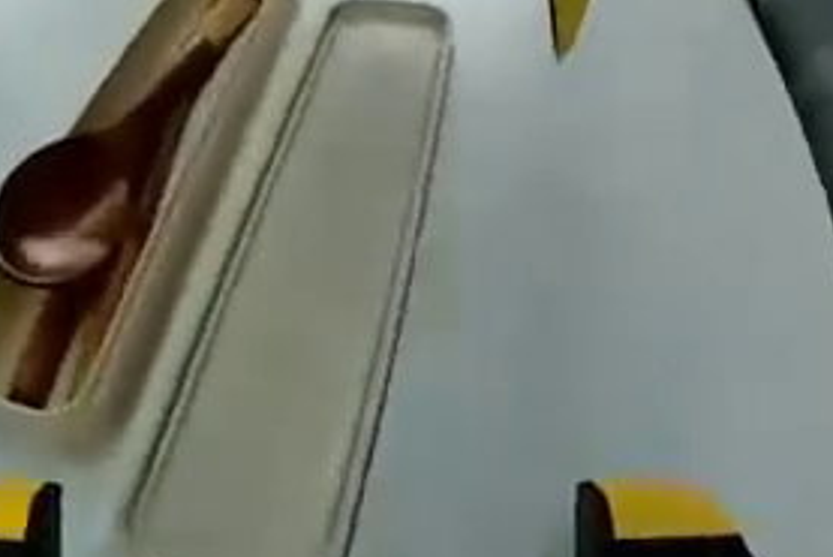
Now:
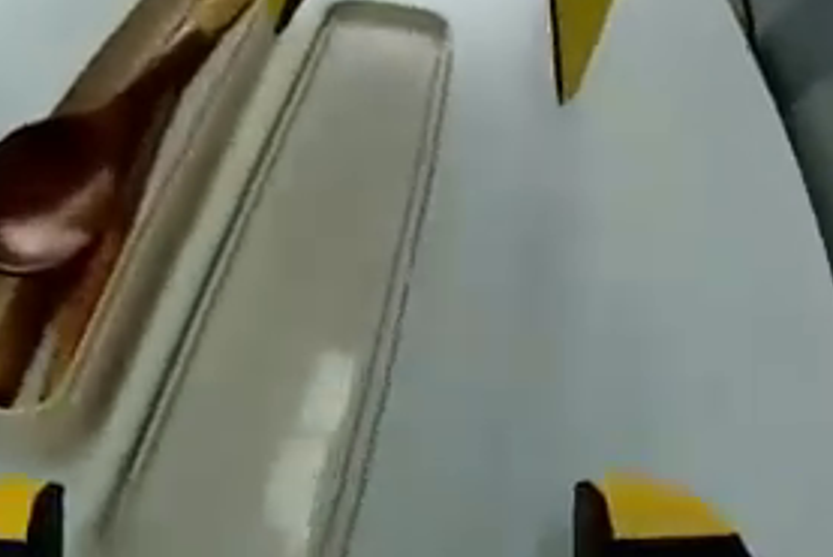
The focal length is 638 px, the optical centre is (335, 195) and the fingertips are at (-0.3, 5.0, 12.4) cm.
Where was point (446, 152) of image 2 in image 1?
[447, 147]
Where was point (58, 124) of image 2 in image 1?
[76, 143]
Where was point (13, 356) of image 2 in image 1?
[43, 363]
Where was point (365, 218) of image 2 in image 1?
[370, 214]
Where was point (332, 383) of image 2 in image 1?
[341, 377]
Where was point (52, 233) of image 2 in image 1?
[72, 246]
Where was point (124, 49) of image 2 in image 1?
[137, 66]
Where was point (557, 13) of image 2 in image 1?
out of view
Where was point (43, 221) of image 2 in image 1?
[63, 235]
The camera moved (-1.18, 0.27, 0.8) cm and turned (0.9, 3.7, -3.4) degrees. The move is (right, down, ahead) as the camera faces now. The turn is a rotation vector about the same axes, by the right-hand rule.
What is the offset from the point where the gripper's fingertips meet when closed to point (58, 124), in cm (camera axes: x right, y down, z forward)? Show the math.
In image 1: (76, 143)
Lens distortion: significant, but it mostly cancels in the depth
Without the rotation = (76, 143) rotated by (-0.9, -3.7, 3.4) degrees = (30, 135)
Disparity in x = 30 - 58 = -28 px
Pixels from centre = 30 - 335 = -305 px
Depth = (focal length × move right - pixels from centre × move ahead) / disparity = (638 × (-1.18) - (-305) × 0.8) / (-28) = (-752.84 - (-244)) / (-28) = -508.84 / (-28) = 18.2 cm
Right of the camera ≈ -8.5 cm
Down from the camera ≈ -2.2 cm
Offset = (right, down, depth) - fingertips = (-8.5, -2.2, 18.2) - (-0.3, 5.0, 12.4) = (-8.2, -7.2, 5.8) cm
If I closed now, would that point be between the fingertips? no
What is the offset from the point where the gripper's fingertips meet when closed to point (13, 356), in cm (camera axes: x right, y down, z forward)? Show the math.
In image 1: (43, 363)
Lens distortion: significant, but it mostly cancels in the depth
Without the rotation = (43, 363) rotated by (-0.9, -3.7, 3.4) degrees = (-20, 360)
Disparity in x = -20 - 13 = -33 px
Pixels from centre = -20 - 335 = -355 px
Depth = (focal length × move right - pixels from centre × move ahead) / disparity = (638 × (-1.18) - (-355) × 0.8) / (-33) = (-752.84 - (-284)) / (-33) = -468.84 / (-33) = 14.2 cm
Right of the camera ≈ -8.1 cm
Down from the camera ≈ 4.0 cm
Offset = (right, down, depth) - fingertips = (-8.1, 4.0, 14.2) - (-0.3, 5.0, 12.4) = (-7.8, -1.0, 1.8) cm
If I closed now, would that point be between the fingertips? no
